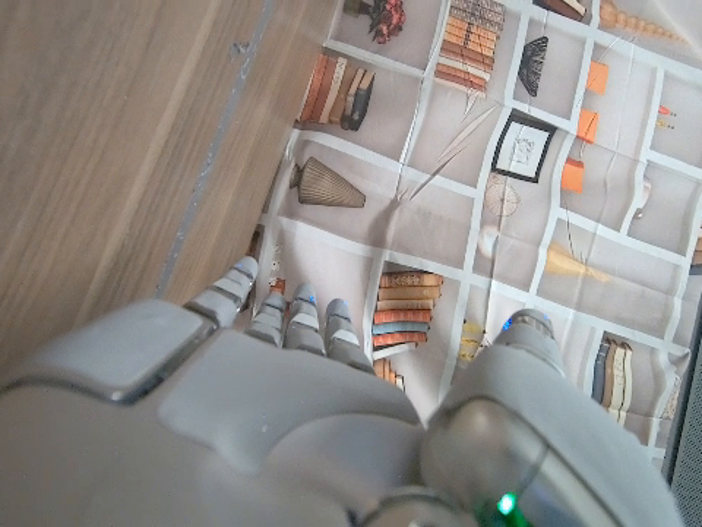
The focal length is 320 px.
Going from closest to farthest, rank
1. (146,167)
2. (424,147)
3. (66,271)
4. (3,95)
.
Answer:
(3,95)
(66,271)
(146,167)
(424,147)

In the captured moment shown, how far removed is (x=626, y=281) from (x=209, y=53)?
76.5cm

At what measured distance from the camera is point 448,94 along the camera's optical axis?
23.73 inches

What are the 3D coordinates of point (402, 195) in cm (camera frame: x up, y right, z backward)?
(11.1, 9.2, -58.7)

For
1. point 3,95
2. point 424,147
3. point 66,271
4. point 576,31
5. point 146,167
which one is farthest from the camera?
point 576,31

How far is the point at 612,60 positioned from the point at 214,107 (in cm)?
77.0

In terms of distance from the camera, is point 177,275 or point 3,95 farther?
point 177,275

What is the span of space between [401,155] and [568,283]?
1.241 feet

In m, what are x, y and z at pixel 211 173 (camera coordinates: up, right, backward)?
(0.075, -0.127, -0.294)

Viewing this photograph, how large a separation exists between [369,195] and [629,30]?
0.603 m

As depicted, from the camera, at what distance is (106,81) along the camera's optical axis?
0.484 feet

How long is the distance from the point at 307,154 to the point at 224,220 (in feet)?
0.772

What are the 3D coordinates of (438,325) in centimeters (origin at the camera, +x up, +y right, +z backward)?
(-9.9, 14.9, -56.1)

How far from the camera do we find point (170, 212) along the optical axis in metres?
0.242

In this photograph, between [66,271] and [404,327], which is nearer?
[66,271]

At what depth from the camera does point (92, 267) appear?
0.581 feet

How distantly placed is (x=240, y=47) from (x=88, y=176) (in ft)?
0.573

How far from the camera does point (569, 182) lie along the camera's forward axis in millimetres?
629

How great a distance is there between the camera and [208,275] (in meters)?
0.374

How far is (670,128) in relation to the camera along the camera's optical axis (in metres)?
0.668

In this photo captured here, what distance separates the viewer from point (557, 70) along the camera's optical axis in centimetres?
64.1

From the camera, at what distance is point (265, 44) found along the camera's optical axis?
0.322 metres
